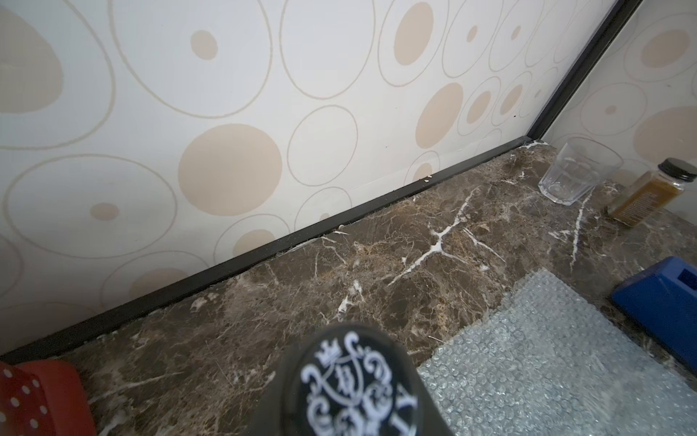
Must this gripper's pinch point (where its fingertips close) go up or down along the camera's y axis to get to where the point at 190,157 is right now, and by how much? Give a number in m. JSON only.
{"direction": "up", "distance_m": 0.103}

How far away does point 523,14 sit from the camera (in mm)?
362

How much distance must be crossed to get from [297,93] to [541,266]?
396 millimetres

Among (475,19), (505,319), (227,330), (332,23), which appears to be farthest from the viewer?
(475,19)

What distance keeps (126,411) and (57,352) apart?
9.3 cm

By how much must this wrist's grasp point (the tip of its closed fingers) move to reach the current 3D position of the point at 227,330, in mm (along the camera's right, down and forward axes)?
(-121, 57, 155)

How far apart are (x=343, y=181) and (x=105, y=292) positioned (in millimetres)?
301

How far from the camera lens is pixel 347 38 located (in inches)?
9.46

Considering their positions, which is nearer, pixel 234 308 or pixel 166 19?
pixel 166 19

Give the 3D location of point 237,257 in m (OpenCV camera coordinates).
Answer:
(-0.144, 0.050, 0.326)

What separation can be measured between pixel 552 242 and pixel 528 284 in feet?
0.368

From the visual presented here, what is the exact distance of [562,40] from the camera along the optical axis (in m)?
0.467

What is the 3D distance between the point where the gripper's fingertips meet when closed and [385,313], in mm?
199

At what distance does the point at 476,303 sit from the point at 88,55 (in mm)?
408

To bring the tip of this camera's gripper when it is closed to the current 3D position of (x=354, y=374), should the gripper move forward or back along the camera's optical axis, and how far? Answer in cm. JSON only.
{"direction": "back", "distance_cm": 3.7}

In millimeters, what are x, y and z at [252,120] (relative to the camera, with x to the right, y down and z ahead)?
(-91, -89, 238)

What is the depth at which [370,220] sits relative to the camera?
37.1 centimetres

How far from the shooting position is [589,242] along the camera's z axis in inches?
15.64

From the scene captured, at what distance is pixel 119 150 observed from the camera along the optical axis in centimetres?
19.2

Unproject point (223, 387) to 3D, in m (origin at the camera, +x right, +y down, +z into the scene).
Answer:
(-0.110, 0.143, 0.220)

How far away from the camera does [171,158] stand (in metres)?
0.217

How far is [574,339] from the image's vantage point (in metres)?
0.285

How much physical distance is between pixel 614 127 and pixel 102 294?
95.5 cm

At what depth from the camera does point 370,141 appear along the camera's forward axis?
35.1 cm

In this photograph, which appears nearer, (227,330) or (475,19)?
(227,330)

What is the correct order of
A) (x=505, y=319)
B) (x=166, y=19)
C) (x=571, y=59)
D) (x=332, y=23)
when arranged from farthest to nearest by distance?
(x=571, y=59) > (x=505, y=319) > (x=332, y=23) > (x=166, y=19)

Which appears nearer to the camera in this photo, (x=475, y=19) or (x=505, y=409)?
(x=505, y=409)
